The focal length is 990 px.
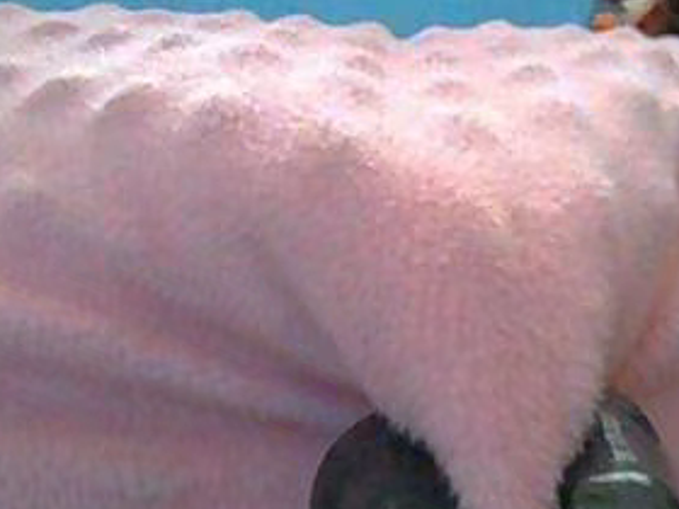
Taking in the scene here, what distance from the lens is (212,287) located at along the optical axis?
101 millimetres

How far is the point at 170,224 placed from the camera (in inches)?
4.11

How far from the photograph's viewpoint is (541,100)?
133 millimetres

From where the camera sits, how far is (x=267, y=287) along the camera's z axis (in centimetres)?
9.6

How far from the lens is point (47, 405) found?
0.10m

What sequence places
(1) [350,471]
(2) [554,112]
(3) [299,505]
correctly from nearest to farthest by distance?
(1) [350,471], (3) [299,505], (2) [554,112]

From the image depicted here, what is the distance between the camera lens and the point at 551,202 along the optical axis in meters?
0.09

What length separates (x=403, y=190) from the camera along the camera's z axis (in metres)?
0.09

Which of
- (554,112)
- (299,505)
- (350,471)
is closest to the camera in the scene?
(350,471)

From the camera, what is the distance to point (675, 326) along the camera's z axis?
0.12 metres

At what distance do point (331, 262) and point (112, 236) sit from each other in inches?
1.21

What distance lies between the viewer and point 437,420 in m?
0.07

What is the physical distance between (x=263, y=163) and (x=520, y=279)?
32 millimetres

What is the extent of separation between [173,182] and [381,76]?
0.05m

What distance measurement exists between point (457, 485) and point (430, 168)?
3.3 centimetres

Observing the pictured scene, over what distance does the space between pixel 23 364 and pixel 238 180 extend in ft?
0.10

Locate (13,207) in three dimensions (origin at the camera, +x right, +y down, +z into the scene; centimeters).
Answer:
(-3.6, -0.5, 11.4)

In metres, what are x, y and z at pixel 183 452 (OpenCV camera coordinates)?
(-0.016, 0.021, 0.103)

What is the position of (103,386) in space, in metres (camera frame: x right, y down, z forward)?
(-0.025, 0.014, 0.105)

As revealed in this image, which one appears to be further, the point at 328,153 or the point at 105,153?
the point at 105,153

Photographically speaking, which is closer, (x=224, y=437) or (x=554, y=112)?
(x=224, y=437)

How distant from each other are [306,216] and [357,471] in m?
0.03
